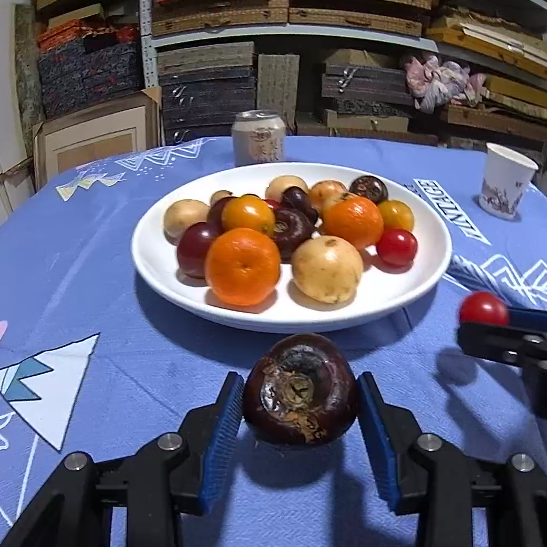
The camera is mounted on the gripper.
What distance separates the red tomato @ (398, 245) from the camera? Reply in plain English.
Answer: The camera is 9 in from the red tomato @ (398, 245).
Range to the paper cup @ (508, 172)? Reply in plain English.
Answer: Approximately 12 in.
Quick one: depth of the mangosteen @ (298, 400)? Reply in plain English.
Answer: Close to 4 in.
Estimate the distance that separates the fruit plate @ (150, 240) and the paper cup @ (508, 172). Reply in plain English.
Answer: Roughly 15 in in a straight line.
